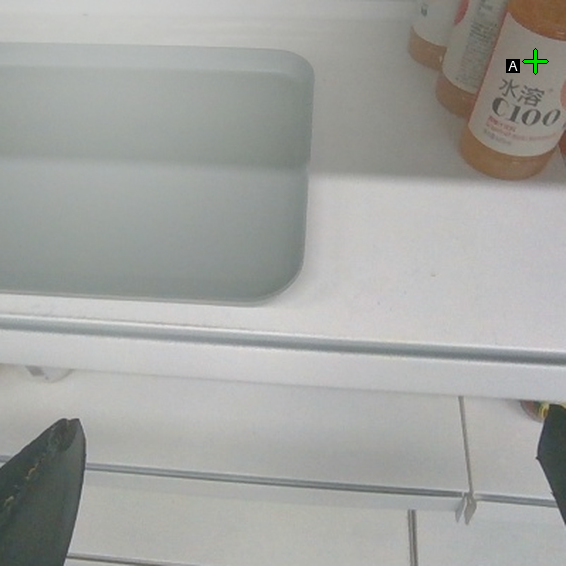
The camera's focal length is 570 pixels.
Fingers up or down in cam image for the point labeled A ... Up.
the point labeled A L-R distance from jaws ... 5.6 inches right.
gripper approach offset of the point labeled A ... 10.9 inches.
